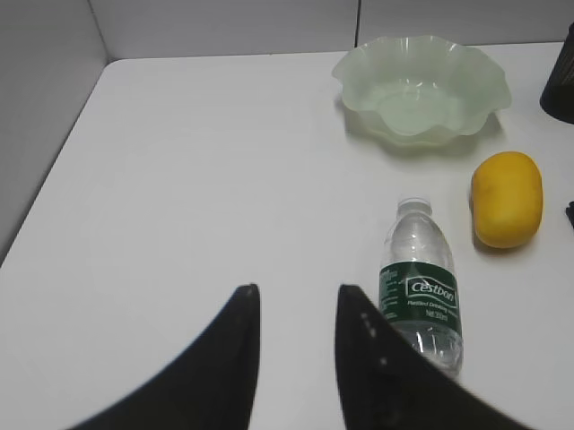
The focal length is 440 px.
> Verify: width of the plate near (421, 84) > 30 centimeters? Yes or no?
no
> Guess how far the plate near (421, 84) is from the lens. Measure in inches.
Close to 24.1 inches.
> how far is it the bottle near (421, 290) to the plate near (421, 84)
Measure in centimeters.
About 36.7 centimeters.
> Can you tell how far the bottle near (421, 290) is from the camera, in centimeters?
Its depth is about 33.8 centimeters.
